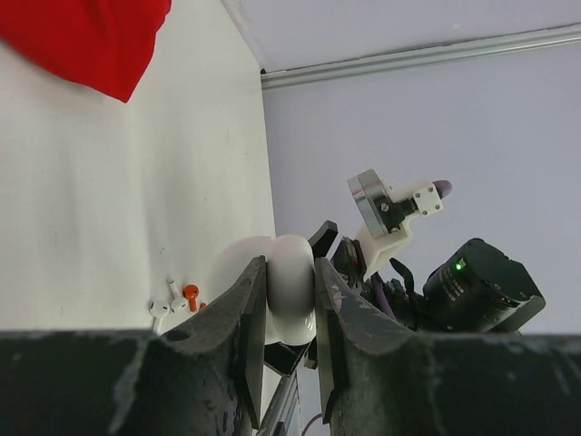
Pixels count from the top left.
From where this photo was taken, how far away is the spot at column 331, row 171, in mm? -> 876 mm.
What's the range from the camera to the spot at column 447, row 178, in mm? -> 839 mm.
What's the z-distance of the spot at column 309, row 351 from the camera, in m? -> 0.282 m.
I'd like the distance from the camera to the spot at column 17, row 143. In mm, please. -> 194 mm.
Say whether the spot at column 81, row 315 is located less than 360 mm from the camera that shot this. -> Yes.
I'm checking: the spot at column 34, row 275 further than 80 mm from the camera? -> Yes.
